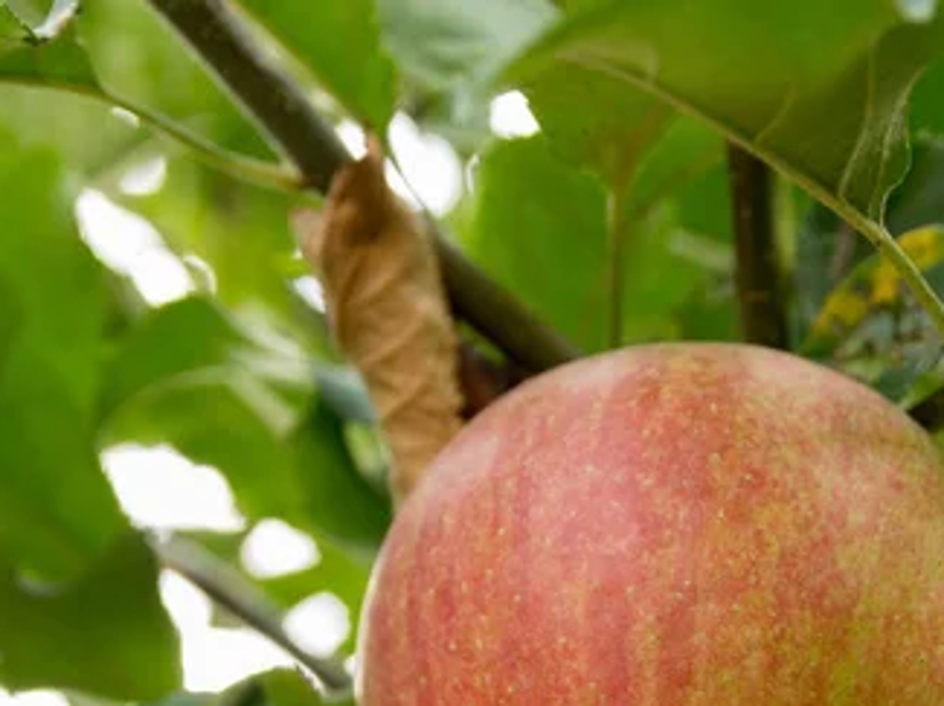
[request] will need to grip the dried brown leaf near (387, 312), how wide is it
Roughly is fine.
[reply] 14 mm
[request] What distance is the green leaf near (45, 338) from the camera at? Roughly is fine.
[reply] 382 mm
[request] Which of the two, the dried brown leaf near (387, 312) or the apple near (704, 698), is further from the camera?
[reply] the dried brown leaf
